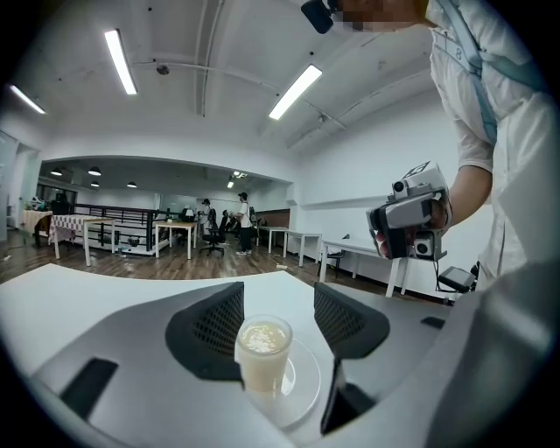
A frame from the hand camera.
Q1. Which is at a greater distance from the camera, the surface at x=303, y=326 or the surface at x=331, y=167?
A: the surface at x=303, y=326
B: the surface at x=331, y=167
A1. B

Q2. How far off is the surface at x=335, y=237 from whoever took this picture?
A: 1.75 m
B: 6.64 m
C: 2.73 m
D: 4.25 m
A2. C

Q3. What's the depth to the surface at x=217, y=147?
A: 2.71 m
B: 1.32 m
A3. A

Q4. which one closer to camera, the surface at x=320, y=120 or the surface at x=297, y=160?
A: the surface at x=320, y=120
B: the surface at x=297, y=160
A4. A

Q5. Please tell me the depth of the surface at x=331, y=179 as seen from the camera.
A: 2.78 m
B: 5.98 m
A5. A

